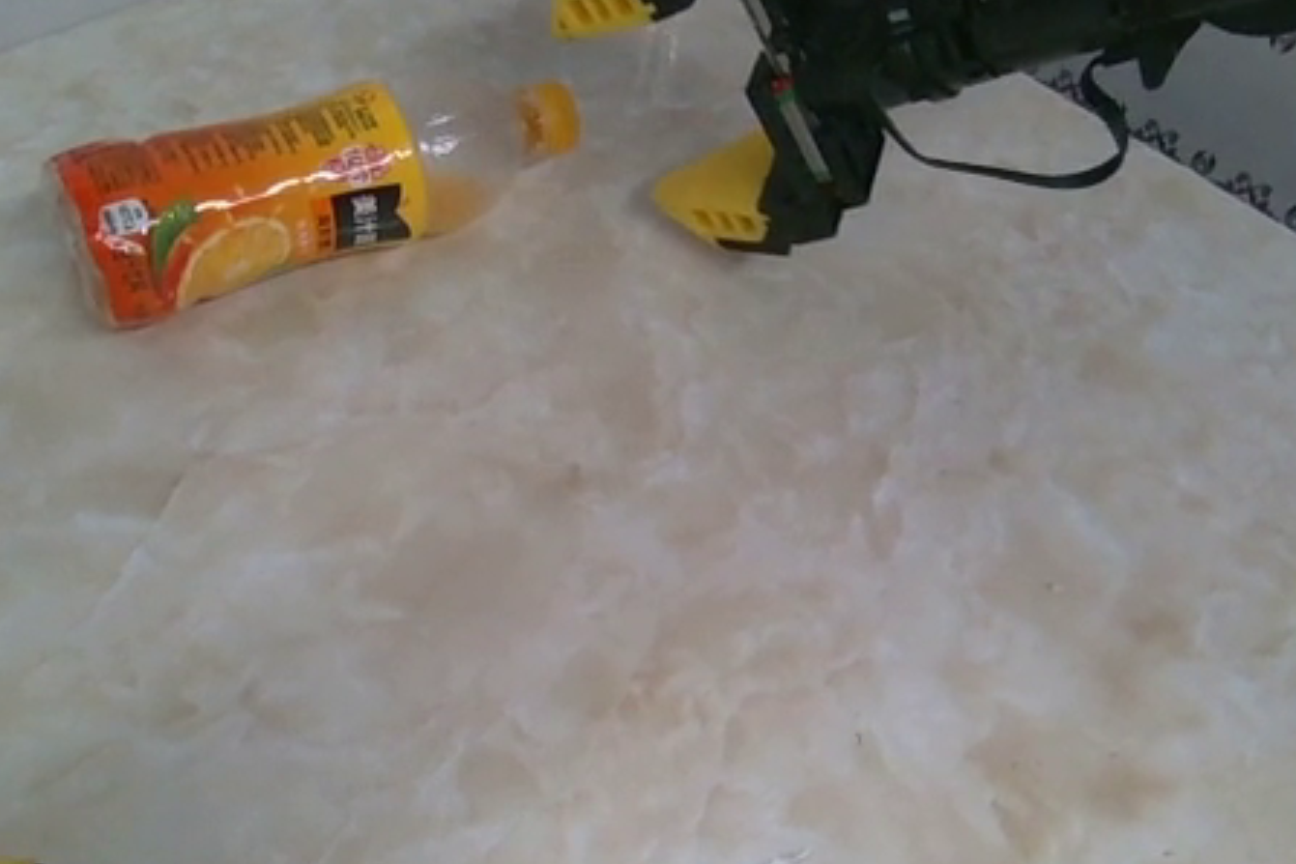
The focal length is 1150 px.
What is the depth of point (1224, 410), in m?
0.478
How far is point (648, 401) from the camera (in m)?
0.438
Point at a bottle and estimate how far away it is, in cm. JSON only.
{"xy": [184, 218], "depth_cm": 39.0}
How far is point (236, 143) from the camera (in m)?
0.406
